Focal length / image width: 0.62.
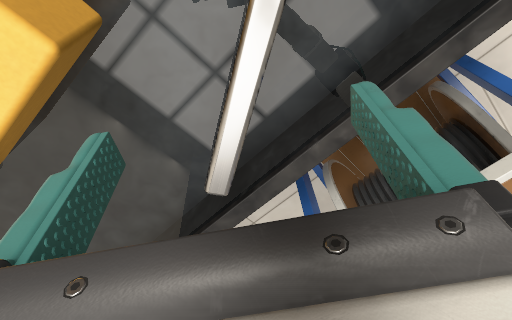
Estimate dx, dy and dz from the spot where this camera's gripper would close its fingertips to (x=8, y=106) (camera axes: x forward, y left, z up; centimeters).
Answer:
(10.4, 18.4, 2.7)

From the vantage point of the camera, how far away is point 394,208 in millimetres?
64

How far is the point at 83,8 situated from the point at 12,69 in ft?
0.32

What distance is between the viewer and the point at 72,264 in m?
0.07

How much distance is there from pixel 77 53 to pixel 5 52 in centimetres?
8.4

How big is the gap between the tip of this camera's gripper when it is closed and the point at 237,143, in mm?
242

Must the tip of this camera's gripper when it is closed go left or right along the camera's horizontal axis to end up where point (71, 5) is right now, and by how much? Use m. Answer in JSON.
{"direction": "left", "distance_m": 0.152}

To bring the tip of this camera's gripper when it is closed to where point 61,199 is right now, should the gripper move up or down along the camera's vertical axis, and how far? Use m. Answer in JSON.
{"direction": "down", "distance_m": 0.029}

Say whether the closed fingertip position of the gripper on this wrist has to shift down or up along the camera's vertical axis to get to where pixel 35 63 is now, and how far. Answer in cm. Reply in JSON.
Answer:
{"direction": "up", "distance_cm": 5.5}

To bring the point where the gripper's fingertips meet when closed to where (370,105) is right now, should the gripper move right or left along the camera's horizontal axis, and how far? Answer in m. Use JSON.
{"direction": "right", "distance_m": 0.055}

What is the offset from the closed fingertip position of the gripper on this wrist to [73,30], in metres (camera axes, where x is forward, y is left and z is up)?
(0.112, 0.138, 0.090)

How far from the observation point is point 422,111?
1213mm

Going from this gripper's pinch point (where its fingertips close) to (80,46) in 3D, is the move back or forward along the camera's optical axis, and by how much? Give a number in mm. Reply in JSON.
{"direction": "forward", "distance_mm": 145}

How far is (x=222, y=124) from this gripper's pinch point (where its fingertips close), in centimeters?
23.0

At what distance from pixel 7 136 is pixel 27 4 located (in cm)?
12.2

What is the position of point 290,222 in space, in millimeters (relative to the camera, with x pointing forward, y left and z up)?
(66, -7, -13)

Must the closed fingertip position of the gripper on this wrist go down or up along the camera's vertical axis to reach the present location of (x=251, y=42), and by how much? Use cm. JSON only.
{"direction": "up", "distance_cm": 10.2}

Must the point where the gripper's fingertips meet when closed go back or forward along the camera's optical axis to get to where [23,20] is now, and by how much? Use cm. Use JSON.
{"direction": "forward", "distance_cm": 7.4}

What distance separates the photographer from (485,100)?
1376mm

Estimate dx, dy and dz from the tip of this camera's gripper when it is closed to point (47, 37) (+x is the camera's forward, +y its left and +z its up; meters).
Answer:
(0.082, 0.140, 0.073)
